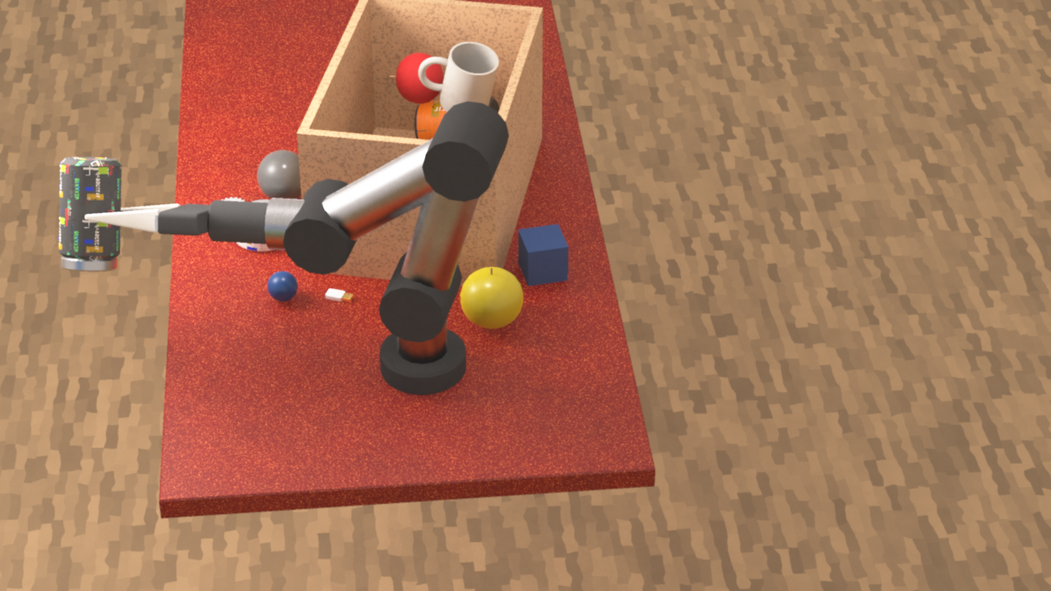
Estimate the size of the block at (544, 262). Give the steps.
Real span: about 7.7 cm
Edge pixels: (539, 226), (547, 283)
Span in pixels = sqrt((547 - 539)^2 + (283 - 226)^2) = 58 px
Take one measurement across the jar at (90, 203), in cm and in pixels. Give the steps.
Real span: about 14.1 cm
Edge pixels: (89, 271), (91, 158)
Span in pixels = sqrt((91 - 89)^2 + (271 - 158)^2) = 113 px
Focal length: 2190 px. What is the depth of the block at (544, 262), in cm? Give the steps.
Depth = focal length * real span / span in pixels = 2190 * 7.7 / 58 = 290.7 cm
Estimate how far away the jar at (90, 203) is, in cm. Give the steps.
Depth = focal length * real span / span in pixels = 2190 * 14.1 / 113 = 273.3 cm
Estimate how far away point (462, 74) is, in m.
2.979
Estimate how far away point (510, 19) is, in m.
3.101
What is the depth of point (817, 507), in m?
3.775
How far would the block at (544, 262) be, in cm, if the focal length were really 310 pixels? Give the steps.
Depth = focal length * real span / span in pixels = 310 * 7.7 / 58 = 41.2 cm
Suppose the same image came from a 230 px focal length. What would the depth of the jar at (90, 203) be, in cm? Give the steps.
Depth = focal length * real span / span in pixels = 230 * 14.1 / 113 = 28.7 cm
